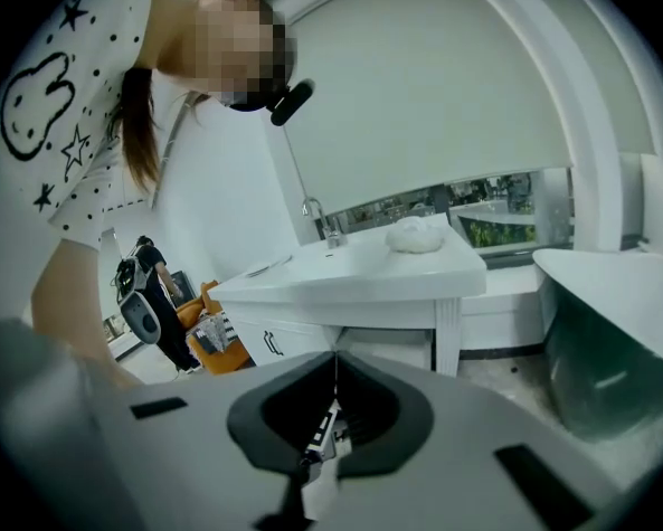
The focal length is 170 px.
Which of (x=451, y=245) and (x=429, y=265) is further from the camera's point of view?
(x=451, y=245)

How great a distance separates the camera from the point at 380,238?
0.673 m

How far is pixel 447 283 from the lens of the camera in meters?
0.219

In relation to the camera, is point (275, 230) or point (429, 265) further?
point (275, 230)

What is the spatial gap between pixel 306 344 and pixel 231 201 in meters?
1.194

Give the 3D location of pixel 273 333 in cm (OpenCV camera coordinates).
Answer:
(-22.5, 26.3, 61.1)

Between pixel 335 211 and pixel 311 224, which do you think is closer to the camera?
pixel 335 211

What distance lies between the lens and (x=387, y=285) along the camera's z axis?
26.9cm

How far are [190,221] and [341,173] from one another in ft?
6.511

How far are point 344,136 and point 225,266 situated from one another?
1579 mm

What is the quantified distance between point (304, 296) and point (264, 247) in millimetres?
902

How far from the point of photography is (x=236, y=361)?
1.069 meters

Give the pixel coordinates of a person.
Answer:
(147,296)

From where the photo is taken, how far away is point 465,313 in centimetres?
65.6

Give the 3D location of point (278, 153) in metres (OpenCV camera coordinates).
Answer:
(-0.328, -0.683, 0.899)

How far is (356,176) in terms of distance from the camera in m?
0.845

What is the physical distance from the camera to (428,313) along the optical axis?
290mm

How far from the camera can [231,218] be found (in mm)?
1230
